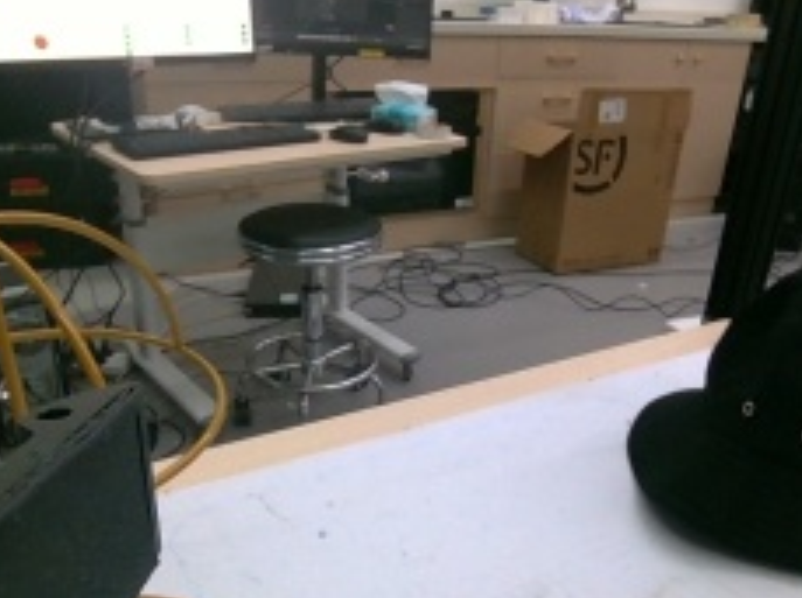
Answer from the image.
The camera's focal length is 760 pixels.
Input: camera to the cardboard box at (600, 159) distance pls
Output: about 2.69 meters
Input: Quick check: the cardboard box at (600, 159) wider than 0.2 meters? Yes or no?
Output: yes
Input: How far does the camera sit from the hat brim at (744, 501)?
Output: about 0.51 meters
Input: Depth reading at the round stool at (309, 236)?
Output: about 1.63 meters
